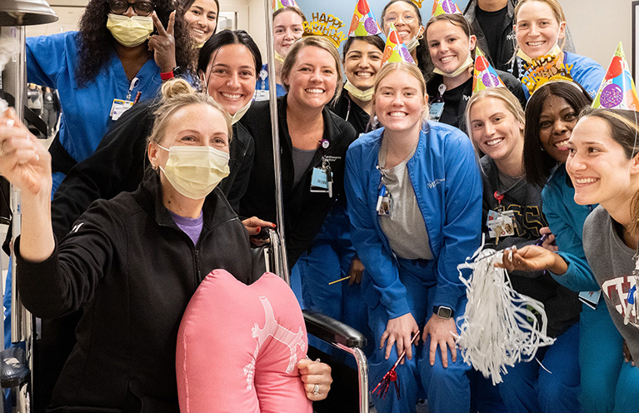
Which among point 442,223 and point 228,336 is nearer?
point 228,336

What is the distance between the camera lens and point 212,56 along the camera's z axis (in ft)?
8.59

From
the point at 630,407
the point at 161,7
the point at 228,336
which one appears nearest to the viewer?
the point at 228,336

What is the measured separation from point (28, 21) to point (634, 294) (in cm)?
152

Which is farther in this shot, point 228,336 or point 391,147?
point 391,147

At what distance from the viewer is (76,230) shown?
187cm

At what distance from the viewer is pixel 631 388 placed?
2.27 metres

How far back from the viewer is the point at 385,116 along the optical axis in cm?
274

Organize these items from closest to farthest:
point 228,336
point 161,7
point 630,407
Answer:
1. point 228,336
2. point 630,407
3. point 161,7

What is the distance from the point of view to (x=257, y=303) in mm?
1936

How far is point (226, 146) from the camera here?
2030 millimetres

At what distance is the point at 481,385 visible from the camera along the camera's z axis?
314cm

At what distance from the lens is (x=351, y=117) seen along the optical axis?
3.47m

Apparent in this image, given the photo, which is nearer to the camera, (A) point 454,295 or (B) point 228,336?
(B) point 228,336

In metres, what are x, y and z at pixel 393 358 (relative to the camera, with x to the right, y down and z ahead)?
(0.26, 0.53, 2.83)

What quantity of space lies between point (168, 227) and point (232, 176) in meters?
0.69

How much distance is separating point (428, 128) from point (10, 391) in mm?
1567

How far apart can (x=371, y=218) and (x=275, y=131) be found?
66 centimetres

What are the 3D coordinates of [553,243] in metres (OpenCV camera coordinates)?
(0.79, 0.13, 2.67)

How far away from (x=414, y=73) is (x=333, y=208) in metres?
0.61

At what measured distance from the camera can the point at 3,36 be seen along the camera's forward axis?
80.1 inches

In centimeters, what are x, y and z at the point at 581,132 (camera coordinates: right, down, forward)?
(67, -19, 200)

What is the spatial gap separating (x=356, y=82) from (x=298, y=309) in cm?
158
